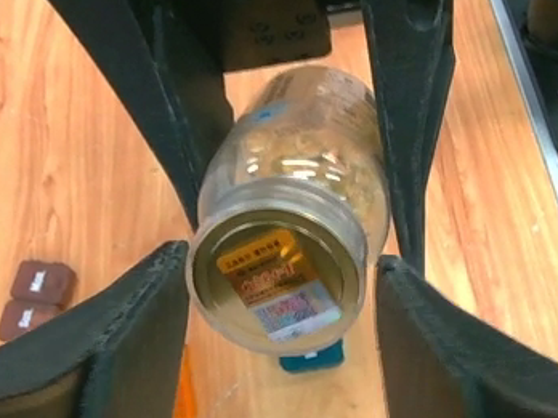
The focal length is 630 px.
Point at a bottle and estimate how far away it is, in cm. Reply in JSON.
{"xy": [294, 194], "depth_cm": 13.2}
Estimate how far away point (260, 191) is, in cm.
13.3
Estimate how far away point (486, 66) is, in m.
0.475
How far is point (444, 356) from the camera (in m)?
0.085
